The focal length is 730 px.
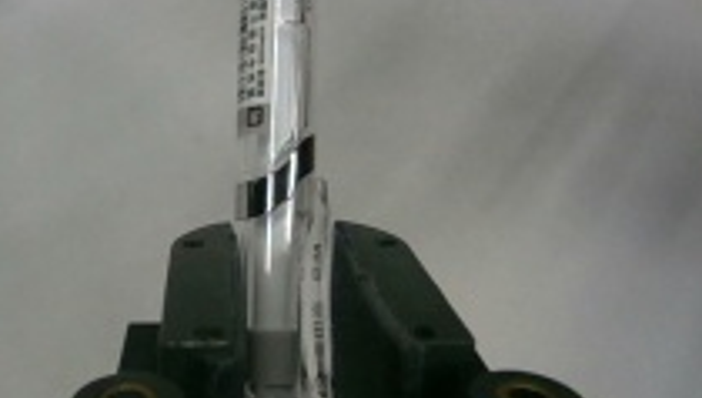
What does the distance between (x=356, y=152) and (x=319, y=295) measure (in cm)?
13.8

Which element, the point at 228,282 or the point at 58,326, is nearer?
the point at 228,282

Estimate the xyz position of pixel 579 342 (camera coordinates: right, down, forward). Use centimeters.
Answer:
(6.4, 4.1, 21.9)

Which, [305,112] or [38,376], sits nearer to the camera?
[305,112]

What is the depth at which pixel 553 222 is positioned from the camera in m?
0.240

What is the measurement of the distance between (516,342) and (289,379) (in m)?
0.134

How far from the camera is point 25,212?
0.572ft

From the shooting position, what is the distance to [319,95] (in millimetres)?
232

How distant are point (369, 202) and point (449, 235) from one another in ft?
0.085

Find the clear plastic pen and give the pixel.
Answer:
(275, 135)

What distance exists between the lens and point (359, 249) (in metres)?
0.091

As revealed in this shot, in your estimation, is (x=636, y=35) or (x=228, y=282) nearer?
(x=228, y=282)

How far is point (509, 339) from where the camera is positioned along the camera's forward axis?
0.691 feet

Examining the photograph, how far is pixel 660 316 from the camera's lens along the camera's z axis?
0.775 ft

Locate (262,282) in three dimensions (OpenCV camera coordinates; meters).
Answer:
(-0.011, 0.010, 0.089)

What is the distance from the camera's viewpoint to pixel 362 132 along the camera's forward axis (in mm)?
231

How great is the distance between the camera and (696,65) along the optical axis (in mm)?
313

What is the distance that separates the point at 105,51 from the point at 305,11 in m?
0.136
